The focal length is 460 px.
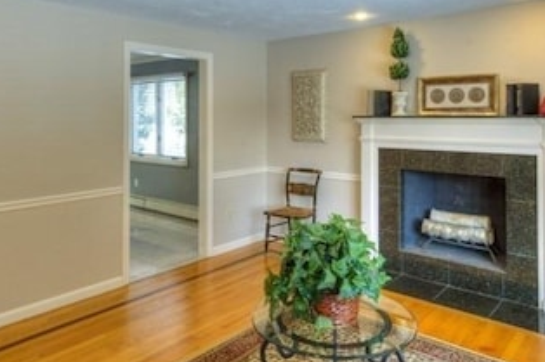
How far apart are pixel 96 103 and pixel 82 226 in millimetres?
992

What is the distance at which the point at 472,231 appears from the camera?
4.08 m

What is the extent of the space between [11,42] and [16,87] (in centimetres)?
32

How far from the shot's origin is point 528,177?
11.8 feet

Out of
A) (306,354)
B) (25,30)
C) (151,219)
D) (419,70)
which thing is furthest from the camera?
(151,219)

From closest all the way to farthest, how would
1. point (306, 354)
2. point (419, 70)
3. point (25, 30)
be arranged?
1. point (306, 354)
2. point (25, 30)
3. point (419, 70)

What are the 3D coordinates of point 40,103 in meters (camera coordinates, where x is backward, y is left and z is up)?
(-3.38, 1.72, 0.60)

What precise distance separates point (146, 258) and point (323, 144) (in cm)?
217

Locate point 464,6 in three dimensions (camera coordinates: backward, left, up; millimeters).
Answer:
(-3568, -1542, 1420)

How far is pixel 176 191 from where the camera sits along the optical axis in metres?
6.64

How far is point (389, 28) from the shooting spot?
168 inches

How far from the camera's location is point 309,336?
215 centimetres

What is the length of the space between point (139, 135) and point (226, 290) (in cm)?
385

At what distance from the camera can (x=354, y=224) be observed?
223cm

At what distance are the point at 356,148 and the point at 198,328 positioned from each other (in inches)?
92.2

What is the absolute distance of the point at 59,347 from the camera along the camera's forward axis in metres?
3.09

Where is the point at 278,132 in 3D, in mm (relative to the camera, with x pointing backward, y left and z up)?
(-5305, -68, 588)

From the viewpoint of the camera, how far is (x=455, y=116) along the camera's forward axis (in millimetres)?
3857

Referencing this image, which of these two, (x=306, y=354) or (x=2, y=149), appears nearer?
(x=306, y=354)

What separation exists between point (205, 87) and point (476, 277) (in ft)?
9.88

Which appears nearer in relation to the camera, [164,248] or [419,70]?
[419,70]

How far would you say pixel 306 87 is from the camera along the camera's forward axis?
16.1 ft

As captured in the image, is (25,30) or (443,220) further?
(443,220)
